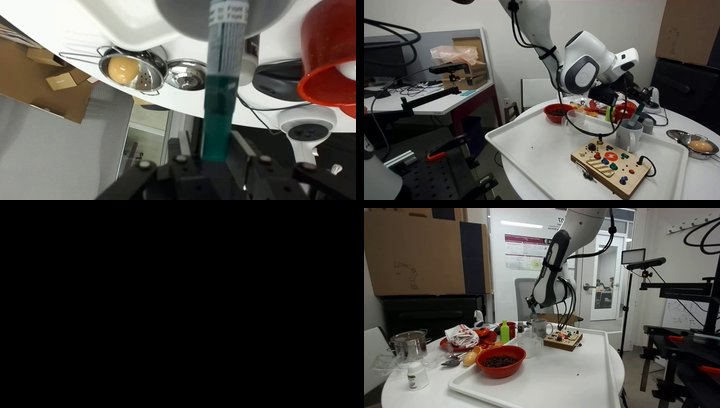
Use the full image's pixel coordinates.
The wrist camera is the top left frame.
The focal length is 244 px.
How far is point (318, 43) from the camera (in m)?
0.222
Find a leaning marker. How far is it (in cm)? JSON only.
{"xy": [222, 81], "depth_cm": 13.7}
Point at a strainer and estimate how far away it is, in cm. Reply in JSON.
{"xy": [148, 78], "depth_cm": 37.7}
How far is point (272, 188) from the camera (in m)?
0.099
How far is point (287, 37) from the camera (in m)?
0.290
